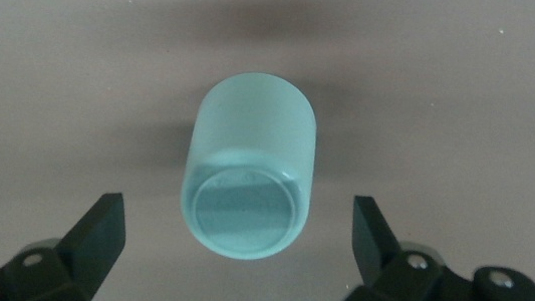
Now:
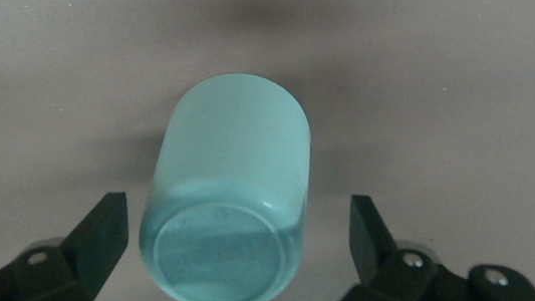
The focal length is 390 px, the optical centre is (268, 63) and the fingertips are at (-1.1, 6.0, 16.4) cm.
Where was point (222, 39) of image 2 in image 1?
[249, 44]
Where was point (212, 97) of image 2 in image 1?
[237, 90]
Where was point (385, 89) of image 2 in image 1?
[383, 97]
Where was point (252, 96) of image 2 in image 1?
[272, 90]
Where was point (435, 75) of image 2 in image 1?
[425, 91]
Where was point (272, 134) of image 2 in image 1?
[288, 123]
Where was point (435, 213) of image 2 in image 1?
[423, 208]
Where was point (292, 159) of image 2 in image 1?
[304, 144]
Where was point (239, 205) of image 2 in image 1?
[264, 171]
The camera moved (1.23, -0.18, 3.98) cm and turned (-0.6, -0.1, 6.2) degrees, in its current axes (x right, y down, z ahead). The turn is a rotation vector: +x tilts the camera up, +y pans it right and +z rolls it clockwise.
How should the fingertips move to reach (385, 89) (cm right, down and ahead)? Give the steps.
Match in image 1: (383, 97)
Lens distortion: small
Corrected for the turn = (383, 97) rotated by (0.6, 0.1, -6.2) degrees = (386, 80)
Parallax in y = 80 - 89 = -9 px, too small to triangulate
Depth ≈ 19.9 cm
Right of the camera = (x - centre x) · depth / focal length = (385 - 268) · 19.9 / 390 = 6.0 cm
Down from the camera = (y - centre y) · depth / focal length = (89 - 63) · 19.9 / 390 = 1.3 cm
Offset = (right, down, depth) - fingertips = (6.0, 1.3, 19.9) - (-1.1, 6.0, 16.4) = (7.1, -4.7, 3.5) cm
If I closed now, would that point be between the fingertips? no
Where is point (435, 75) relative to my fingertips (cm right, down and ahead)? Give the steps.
Match in image 1: (425, 91)
Lens distortion: small
Corrected for the turn = (425, 91) rotated by (0.6, 0.1, -6.2) degrees = (428, 70)
Parallax in x = 428 - 435 = -7 px, too small to triangulate
Depth ≈ 19.6 cm
Right of the camera = (x - centre x) · depth / focal length = (435 - 268) · 19.6 / 390 = 8.4 cm
Down from the camera = (y - centre y) · depth / focal length = (75 - 63) · 19.6 / 390 = 0.6 cm
Offset = (right, down, depth) - fingertips = (8.4, 0.6, 19.6) - (-1.1, 6.0, 16.4) = (9.5, -5.4, 3.2) cm
If I closed now, would that point be between the fingertips? no
